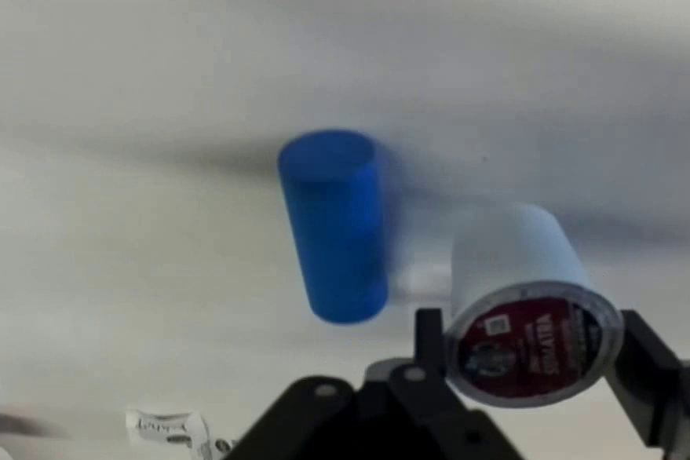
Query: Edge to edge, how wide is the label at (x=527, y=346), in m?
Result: 0.039 m
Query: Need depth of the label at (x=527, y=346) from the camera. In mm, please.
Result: 154 mm
